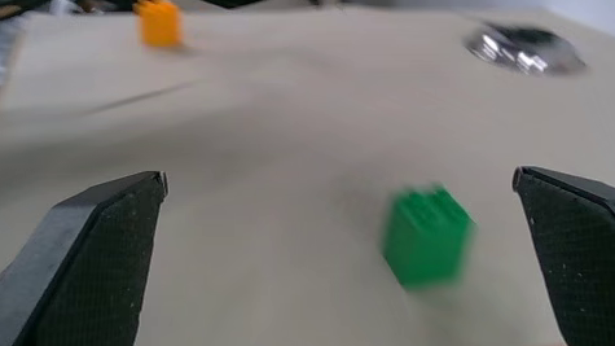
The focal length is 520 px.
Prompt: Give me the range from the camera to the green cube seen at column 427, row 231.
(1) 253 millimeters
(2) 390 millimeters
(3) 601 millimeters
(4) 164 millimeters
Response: (1) 253 millimeters

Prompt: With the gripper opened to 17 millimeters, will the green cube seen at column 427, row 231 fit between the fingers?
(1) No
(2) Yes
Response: (1) No

